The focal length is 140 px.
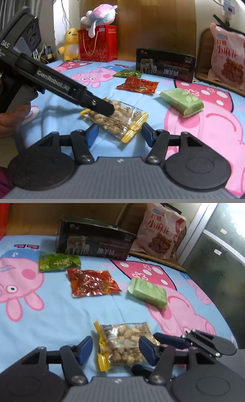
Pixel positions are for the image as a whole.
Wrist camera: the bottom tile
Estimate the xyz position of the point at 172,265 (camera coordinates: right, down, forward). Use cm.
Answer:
(21.2, -15.7, 52.4)

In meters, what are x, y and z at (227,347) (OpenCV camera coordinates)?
(0.159, 0.065, 0.147)

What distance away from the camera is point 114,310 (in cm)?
21.2

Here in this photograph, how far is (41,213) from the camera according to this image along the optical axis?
318 mm

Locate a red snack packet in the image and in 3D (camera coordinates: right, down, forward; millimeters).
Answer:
(92, 282), at (-50, -35, 225)

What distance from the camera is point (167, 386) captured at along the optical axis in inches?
2.14

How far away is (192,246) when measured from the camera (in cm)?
60.3

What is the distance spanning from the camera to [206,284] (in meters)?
0.570

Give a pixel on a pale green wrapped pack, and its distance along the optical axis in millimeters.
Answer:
(148, 292), 253 millimeters

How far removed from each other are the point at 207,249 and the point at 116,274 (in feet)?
1.775

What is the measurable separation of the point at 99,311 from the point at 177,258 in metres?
0.657

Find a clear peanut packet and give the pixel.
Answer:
(124, 344)

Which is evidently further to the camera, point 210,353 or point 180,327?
point 180,327

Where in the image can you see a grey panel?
(226, 274)

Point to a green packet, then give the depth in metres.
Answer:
(58, 262), 0.234 metres

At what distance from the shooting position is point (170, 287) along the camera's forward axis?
364 millimetres

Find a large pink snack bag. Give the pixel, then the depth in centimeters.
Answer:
(160, 234), 45.4 centimeters

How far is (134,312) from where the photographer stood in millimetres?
226

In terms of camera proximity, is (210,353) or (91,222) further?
(91,222)

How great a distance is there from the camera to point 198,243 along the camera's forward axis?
22.67 inches

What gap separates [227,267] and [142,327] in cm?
57.3

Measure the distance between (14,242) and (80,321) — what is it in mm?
325
